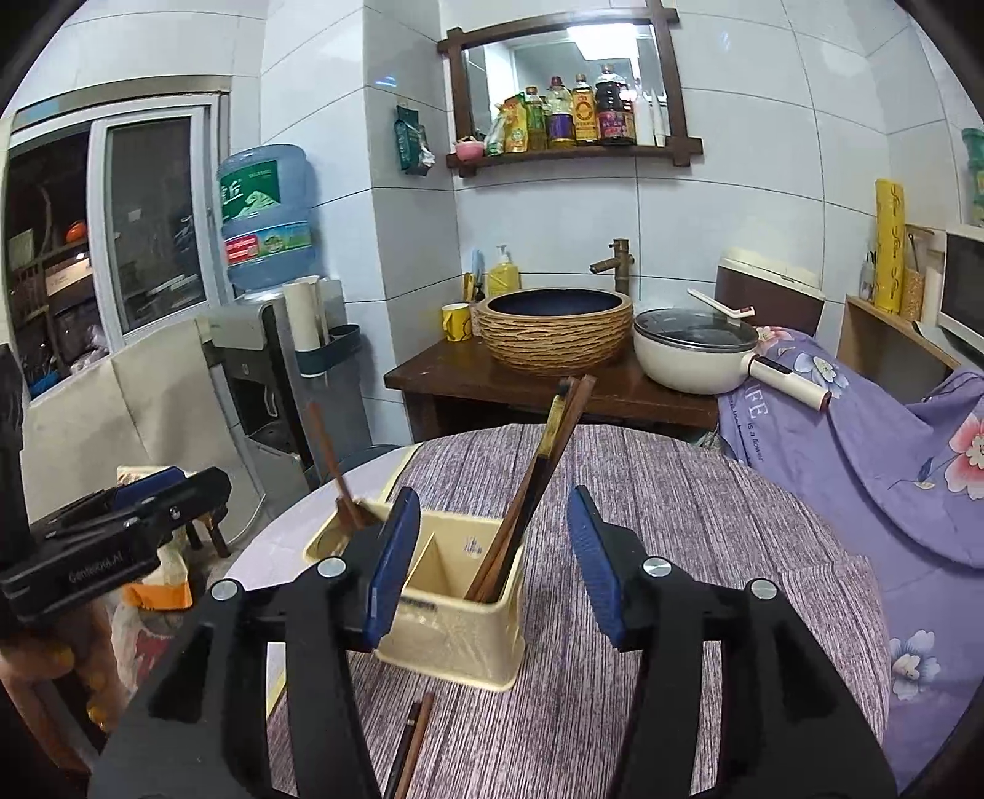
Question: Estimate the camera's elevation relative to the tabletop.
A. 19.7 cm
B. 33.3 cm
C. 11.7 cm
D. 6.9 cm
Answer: B.

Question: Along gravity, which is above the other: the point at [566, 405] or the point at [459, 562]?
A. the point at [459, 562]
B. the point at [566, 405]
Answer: B.

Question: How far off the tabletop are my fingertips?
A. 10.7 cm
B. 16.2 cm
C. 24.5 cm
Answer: C.

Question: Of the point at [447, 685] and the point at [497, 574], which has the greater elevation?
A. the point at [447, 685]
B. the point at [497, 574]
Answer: B.

